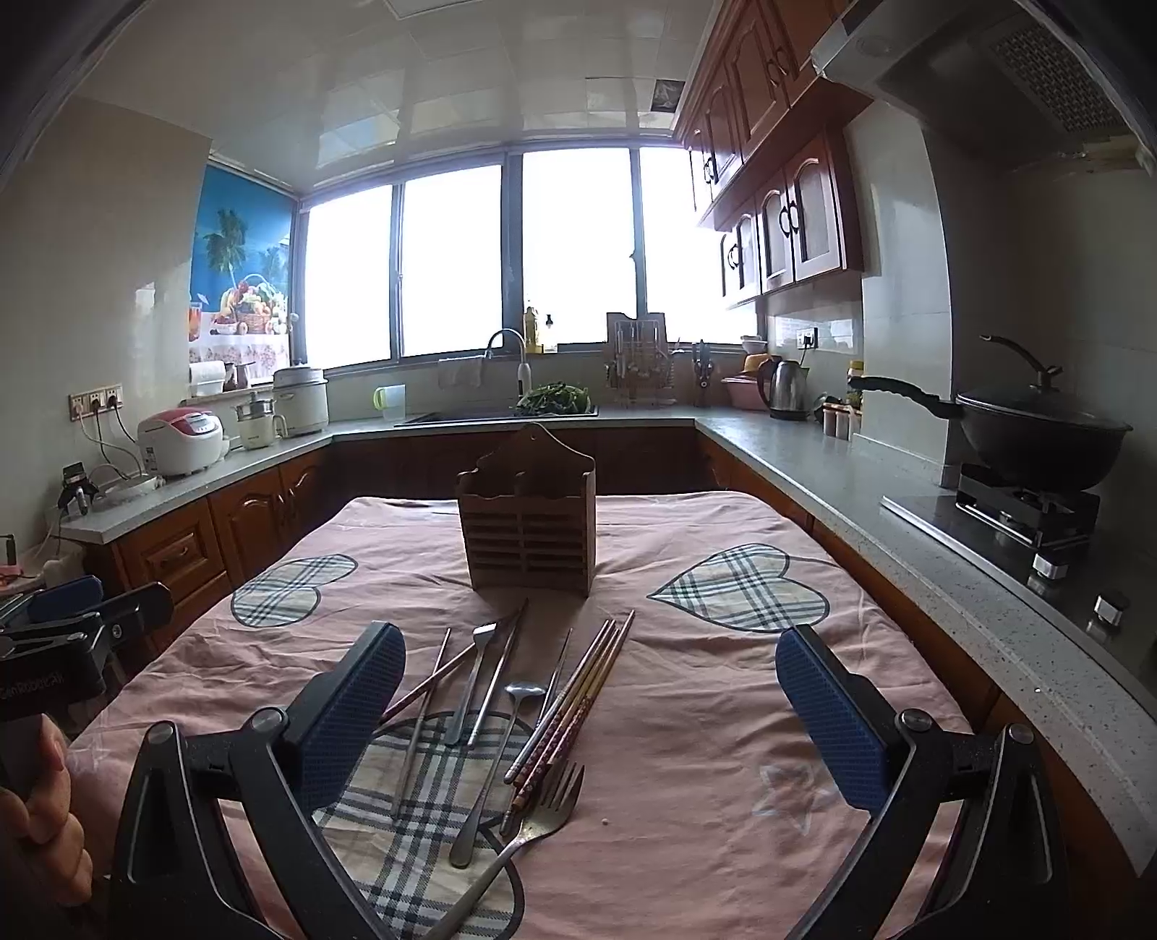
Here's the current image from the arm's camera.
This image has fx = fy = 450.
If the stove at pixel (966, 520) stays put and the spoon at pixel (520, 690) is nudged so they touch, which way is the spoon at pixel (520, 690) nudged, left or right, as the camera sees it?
right
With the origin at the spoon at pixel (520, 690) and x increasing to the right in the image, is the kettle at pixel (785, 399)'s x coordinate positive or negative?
positive
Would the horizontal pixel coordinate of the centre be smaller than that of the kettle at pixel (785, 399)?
yes
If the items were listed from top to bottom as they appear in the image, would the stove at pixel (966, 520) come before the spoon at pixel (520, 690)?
yes
